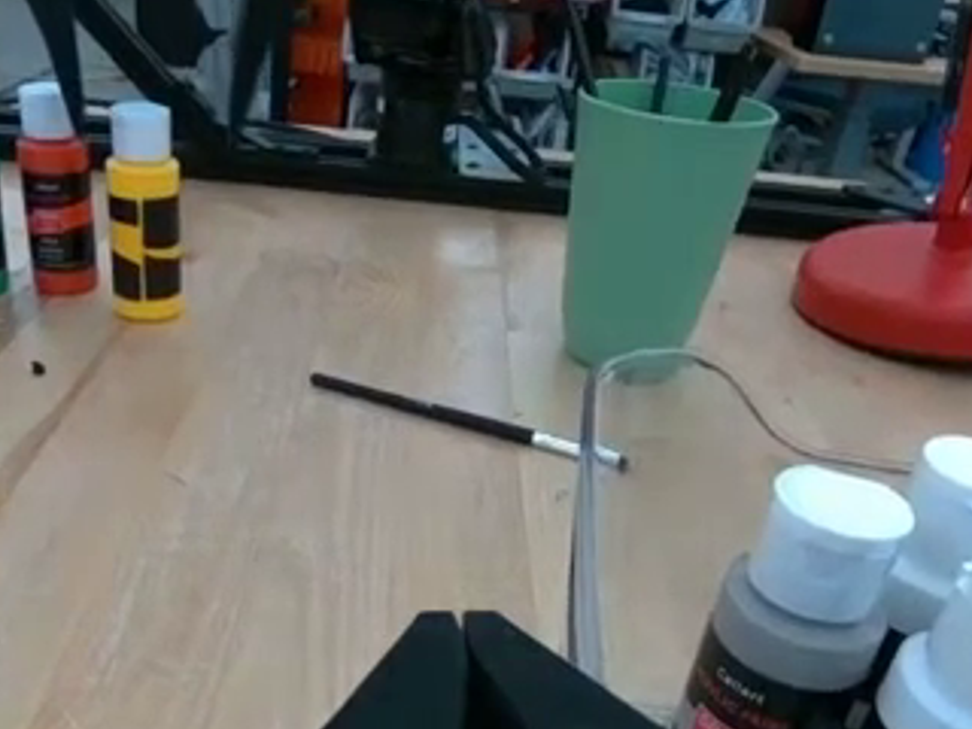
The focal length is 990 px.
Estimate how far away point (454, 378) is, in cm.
46.7
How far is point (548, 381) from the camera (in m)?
0.471
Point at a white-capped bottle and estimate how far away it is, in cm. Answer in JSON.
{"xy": [797, 627], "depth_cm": 20.1}
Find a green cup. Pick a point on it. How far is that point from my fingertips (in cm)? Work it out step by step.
Where the fingertips would meet: pixel (455, 653), depth ≈ 10.9 cm
Green cup: pixel (663, 168), depth ≈ 41.9 cm
Ahead = object depth - fingertip depth = 41.9 - 10.9 = 31.0 cm
Right of the fingertips ≈ 11.9 cm
Down from the fingertips ≈ -15.3 cm
Straight-line distance = sqrt(ahead^2 + right^2 + down^2) = sqrt(31.0^2 + 11.9^2 + (-15.3)^2) = 36.6 cm
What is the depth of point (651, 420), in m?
0.446
